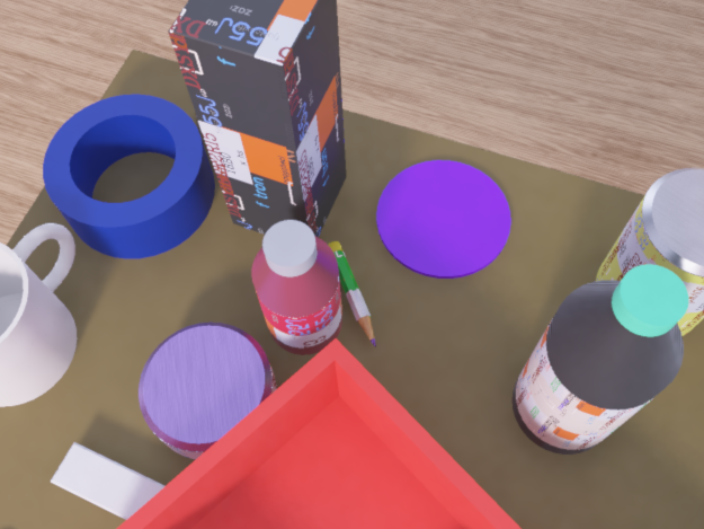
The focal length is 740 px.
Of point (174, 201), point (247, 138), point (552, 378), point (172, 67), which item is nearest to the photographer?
point (552, 378)

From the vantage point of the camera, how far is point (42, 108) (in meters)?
1.779

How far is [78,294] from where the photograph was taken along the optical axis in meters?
0.535

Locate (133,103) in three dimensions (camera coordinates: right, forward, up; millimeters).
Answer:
(-163, 551, 120)

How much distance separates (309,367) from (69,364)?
19.0 centimetres

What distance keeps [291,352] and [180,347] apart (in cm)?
7.6

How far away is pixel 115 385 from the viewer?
0.505 metres

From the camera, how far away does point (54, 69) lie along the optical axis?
6.013 ft

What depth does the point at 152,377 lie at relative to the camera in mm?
470

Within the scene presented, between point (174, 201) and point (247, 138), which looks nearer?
point (247, 138)

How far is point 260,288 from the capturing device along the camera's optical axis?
1.449 feet

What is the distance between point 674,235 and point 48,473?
41.3cm

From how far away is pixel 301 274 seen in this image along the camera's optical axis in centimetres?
42.7

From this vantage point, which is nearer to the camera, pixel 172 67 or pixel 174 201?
pixel 174 201

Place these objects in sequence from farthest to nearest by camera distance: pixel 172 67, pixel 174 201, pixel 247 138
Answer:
pixel 172 67 → pixel 174 201 → pixel 247 138

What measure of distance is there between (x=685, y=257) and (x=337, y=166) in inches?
9.49

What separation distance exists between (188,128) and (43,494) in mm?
267

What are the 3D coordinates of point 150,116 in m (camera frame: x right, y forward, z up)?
(-0.149, 0.545, 0.109)

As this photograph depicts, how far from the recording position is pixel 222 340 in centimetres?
48.0

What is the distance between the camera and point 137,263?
1.790 ft

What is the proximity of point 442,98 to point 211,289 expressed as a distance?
1.335 meters

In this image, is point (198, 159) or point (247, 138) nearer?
point (247, 138)

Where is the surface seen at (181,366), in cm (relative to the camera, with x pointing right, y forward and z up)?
(-10.9, 47.3, -6.5)
